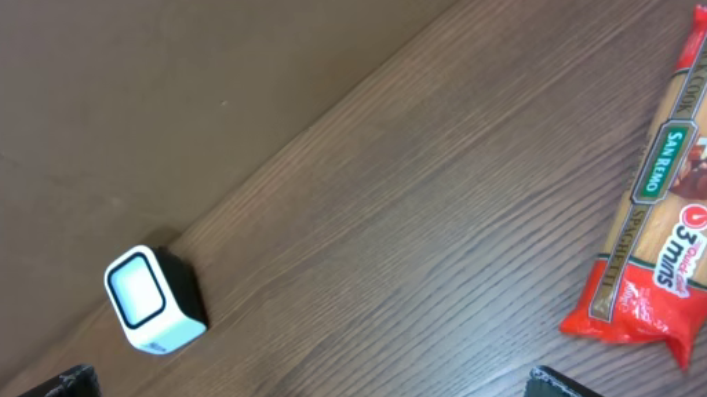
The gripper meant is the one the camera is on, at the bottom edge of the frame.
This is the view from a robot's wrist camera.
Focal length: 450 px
[request] How far do I shift left or right to line up with the long red pasta packet seen at (648, 298)?
[reply] right 0.254m
[request] Along the approach direction, how far must the gripper still advance to reach the long red pasta packet seen at (648, 298)?
[reply] about 0.210m
